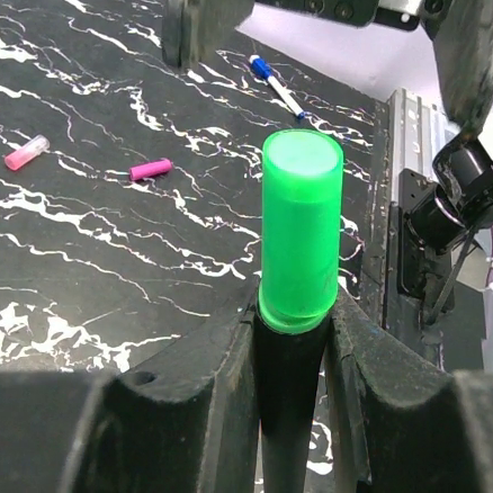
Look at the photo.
If a cursor that belongs on the green cap at column 301, row 152 sat on the magenta cap at column 155, row 167 instead, which way would it be off, left or right?
(A) right
(B) left
Answer: (B) left
Advising a photographer using on-camera flash on two matching objects: which risks being underexposed, the magenta cap at column 155, row 167 or the green cap at column 301, row 152?
(A) the green cap
(B) the magenta cap
Answer: (B) the magenta cap
If this photo were rotated 180 degrees, which side of the magenta cap at column 155, row 167 would the green cap at column 301, row 152 be on: right or left?
(A) left
(B) right
Answer: (A) left
